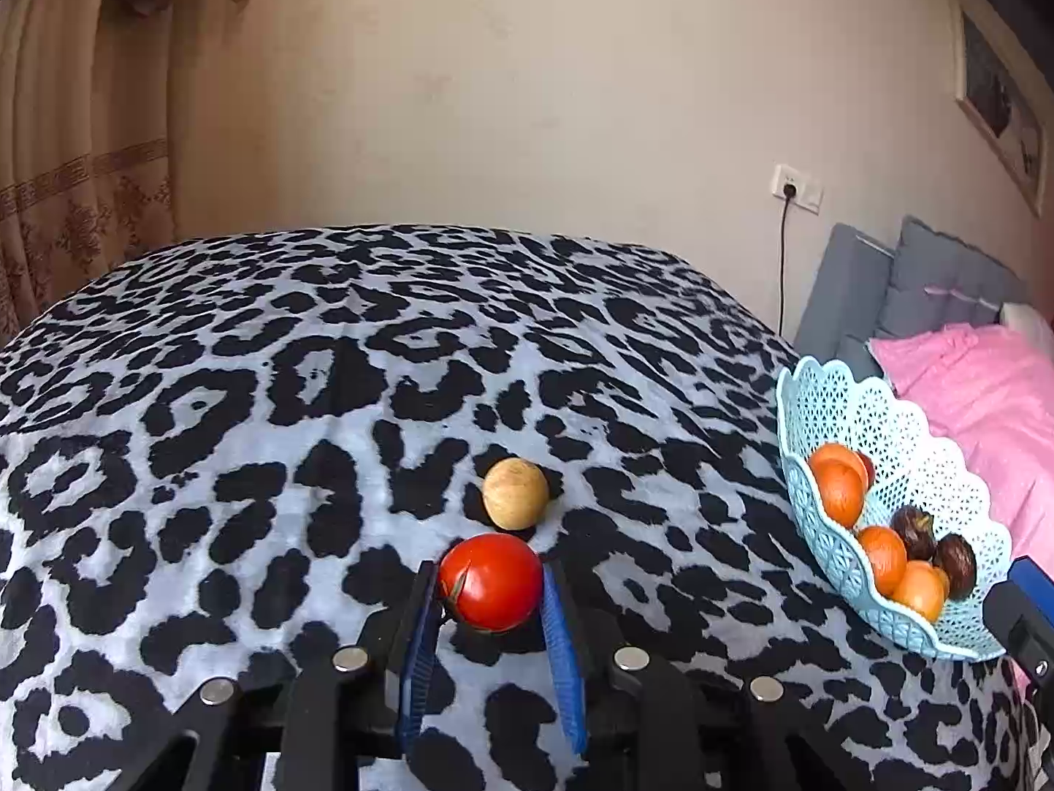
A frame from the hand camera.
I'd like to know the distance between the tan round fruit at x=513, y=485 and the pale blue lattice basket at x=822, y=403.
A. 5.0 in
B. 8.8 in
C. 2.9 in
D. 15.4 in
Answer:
B
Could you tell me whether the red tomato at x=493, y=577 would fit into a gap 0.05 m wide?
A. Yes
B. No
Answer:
A
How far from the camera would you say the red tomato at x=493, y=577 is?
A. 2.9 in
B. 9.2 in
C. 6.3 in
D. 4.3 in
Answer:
D
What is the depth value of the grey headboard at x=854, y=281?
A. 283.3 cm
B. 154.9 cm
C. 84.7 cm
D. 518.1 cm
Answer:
C
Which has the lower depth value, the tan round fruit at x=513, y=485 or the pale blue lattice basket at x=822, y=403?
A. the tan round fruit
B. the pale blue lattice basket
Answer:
A
